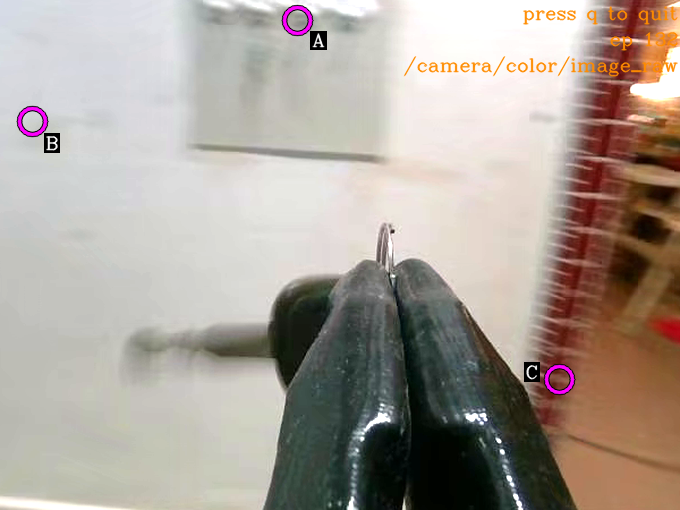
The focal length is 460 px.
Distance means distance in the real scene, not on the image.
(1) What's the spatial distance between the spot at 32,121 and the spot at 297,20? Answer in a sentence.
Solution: The vector from the spot at 32,121 to the spot at 297,20 has a length of 50 centimetres.
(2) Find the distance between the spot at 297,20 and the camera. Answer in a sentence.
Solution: The camera sees the spot at 297,20 at a depth of 67 centimetres.
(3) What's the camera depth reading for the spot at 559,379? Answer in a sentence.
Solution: The spot at 559,379 lies at roughly 78 centimetres from the camera.
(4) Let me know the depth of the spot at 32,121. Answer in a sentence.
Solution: The z-distance from the camera to the spot at 32,121 is 81 centimetres.
